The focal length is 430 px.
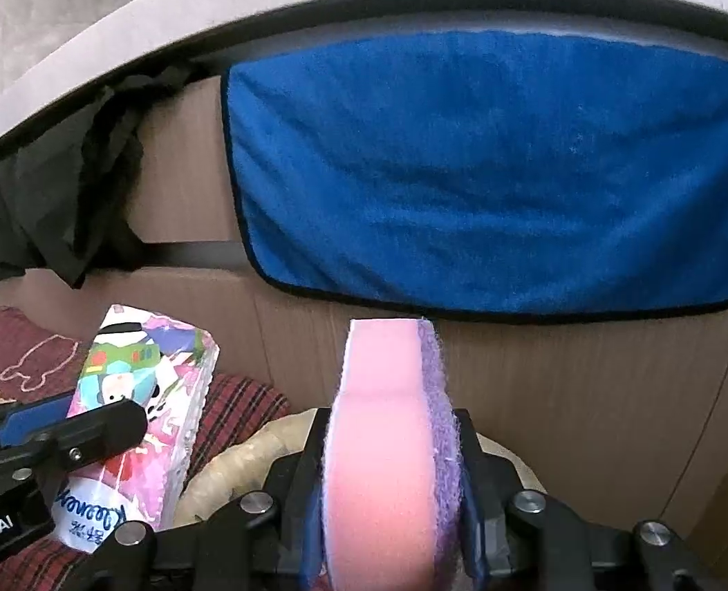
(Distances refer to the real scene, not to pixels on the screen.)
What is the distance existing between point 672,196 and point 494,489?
206 millimetres

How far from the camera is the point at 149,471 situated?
0.143m

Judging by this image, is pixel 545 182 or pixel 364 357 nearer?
pixel 364 357

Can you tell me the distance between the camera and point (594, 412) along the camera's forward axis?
269 mm

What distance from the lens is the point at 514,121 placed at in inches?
8.14

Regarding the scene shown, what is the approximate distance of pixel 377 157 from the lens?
0.795ft

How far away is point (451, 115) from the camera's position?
21.8 centimetres

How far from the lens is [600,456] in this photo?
0.281 m

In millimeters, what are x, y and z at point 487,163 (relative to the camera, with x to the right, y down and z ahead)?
(68, -74, 221)

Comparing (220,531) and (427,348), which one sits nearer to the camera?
(220,531)

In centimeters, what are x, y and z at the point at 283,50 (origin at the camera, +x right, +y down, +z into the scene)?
(-5.7, -16.6, 25.2)

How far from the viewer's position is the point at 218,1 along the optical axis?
0.220m

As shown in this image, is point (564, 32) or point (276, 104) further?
point (276, 104)

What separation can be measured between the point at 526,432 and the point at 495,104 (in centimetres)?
23.3

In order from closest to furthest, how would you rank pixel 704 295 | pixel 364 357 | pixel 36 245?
1. pixel 364 357
2. pixel 704 295
3. pixel 36 245

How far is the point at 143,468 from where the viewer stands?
0.142 meters

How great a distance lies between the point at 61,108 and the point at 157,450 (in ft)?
1.246

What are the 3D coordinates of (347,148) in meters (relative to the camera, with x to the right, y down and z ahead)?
(-0.011, -0.088, 0.246)

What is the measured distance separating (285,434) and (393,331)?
0.201 meters

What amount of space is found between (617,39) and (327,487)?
0.261 m

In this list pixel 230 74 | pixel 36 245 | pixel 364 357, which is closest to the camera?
pixel 364 357

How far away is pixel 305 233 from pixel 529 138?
14.9 cm

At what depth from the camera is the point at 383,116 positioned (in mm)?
231
